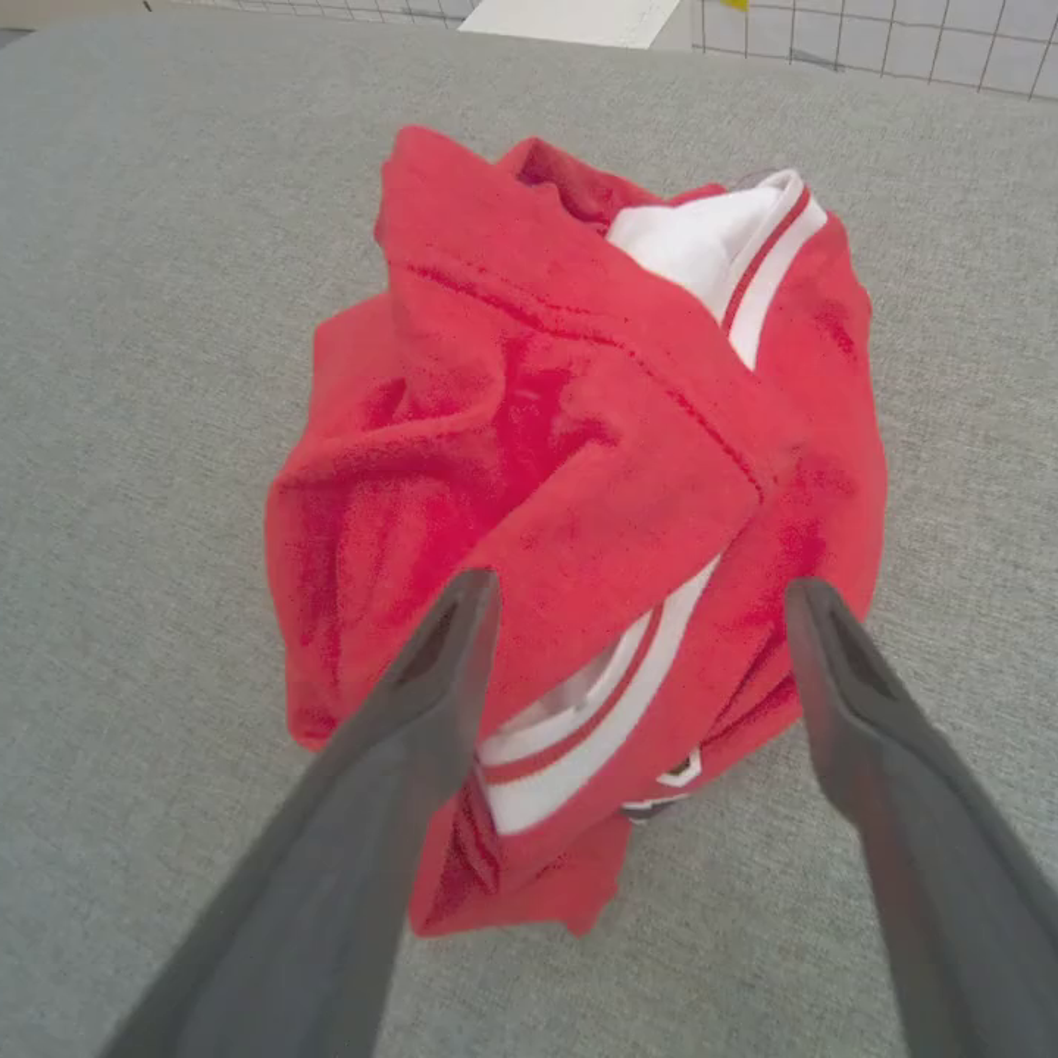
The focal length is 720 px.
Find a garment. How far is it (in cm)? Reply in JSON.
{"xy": [591, 413], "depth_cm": 12.2}
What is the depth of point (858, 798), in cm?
7.8
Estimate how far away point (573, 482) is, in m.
0.119
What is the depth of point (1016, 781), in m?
0.157
